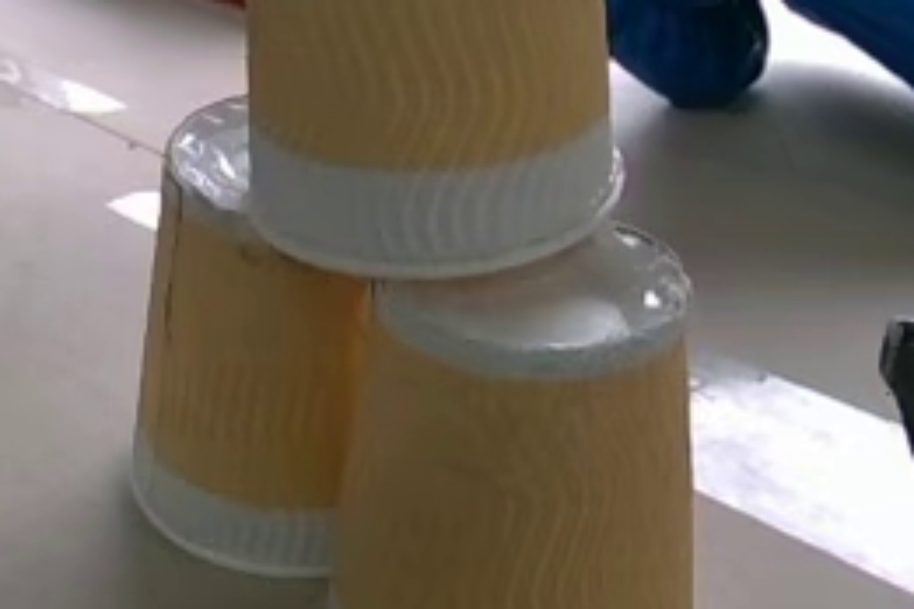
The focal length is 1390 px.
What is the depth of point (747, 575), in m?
0.291
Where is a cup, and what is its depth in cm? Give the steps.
Position in the image: (509, 607)
Opposite edges: (344, 512), (691, 512)
Size in the image = 691 − 344 = 347 px
Actual size ≈ 6.0 cm
Distance = focal length × actual size / size in the image = 1390 × 6.0 / 347 = 24.0 cm
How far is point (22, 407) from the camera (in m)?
0.344
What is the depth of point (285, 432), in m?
0.276
